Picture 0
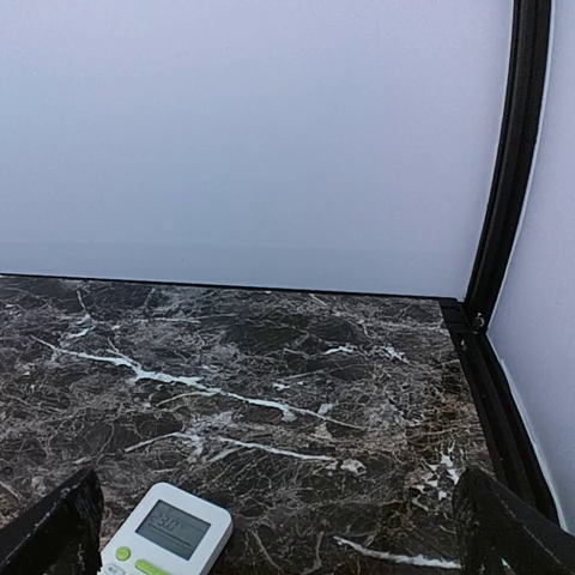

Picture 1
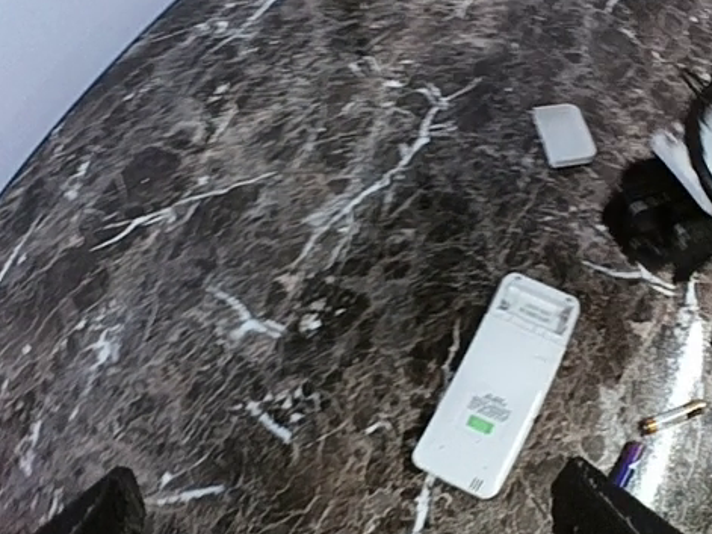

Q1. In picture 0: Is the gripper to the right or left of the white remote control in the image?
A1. Right

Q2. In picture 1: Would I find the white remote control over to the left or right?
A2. Right

